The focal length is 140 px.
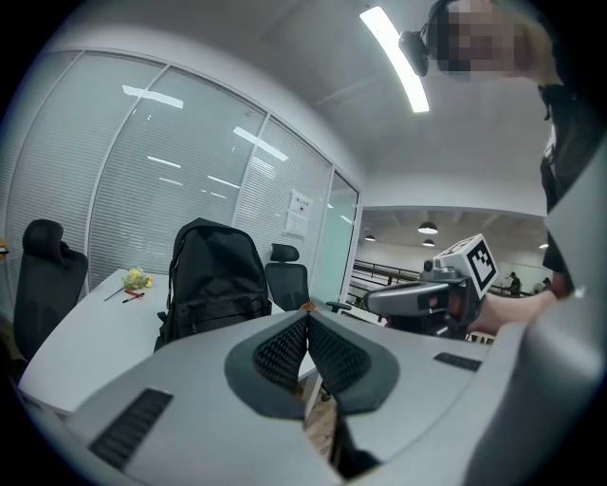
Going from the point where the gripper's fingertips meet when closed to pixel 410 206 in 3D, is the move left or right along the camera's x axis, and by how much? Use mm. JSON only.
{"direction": "right", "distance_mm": 1668}

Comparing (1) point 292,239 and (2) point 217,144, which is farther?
(1) point 292,239

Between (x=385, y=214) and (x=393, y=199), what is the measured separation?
1.34 meters

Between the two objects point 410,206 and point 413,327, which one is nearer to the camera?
point 413,327

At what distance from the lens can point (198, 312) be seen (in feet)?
0.95

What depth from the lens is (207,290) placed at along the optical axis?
335 millimetres

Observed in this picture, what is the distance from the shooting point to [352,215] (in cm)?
243.7

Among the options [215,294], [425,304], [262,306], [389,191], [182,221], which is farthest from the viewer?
[389,191]

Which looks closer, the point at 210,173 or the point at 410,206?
the point at 210,173

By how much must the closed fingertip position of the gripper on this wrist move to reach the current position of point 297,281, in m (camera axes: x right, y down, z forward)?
(-0.084, 0.347, 1.298)

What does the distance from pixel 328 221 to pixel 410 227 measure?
9.809 ft

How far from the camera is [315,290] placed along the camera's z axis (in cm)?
200.2

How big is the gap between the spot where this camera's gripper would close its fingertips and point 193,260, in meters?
0.36

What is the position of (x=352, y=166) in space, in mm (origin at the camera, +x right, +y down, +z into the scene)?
(800, -1269, 2190)

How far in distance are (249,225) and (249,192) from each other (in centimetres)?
29.0

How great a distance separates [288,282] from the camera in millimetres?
1307

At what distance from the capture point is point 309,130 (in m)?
1.52

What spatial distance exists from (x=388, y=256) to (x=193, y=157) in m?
5.34

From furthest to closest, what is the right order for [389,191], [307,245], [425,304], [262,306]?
[389,191] > [307,245] > [262,306] > [425,304]

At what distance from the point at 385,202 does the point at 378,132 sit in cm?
120.0

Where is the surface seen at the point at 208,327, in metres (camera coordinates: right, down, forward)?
(-0.250, 0.224, 0.296)

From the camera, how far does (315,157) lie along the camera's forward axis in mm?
1640

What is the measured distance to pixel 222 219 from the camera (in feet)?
3.37

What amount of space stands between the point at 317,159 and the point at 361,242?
4.25 m

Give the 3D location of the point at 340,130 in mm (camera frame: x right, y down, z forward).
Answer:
(557, -1767, 1904)

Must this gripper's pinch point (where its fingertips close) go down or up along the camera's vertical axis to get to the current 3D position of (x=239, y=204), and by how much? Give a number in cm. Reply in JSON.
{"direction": "up", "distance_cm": 36.2}

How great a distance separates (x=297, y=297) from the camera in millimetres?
1333
